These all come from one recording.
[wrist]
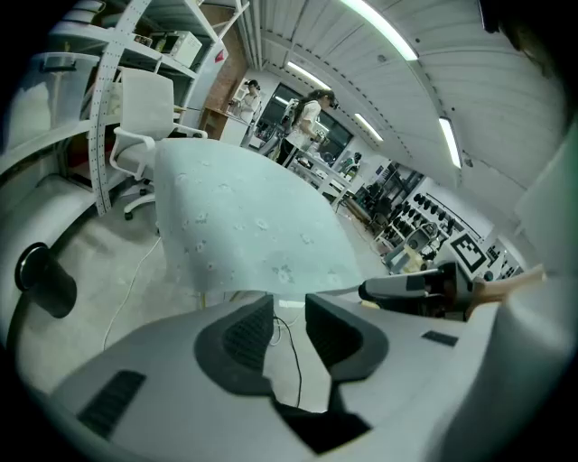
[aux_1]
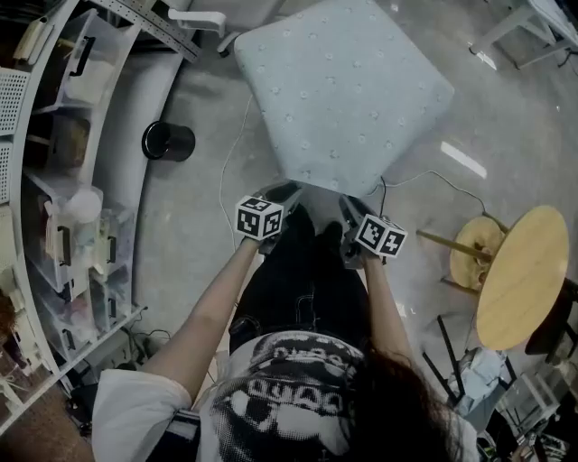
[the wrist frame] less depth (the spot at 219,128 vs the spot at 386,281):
The spot at 386,281.
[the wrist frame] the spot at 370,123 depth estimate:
3.06 m.
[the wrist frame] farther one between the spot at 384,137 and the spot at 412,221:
The spot at 384,137.
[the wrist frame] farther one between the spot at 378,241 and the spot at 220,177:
The spot at 378,241.
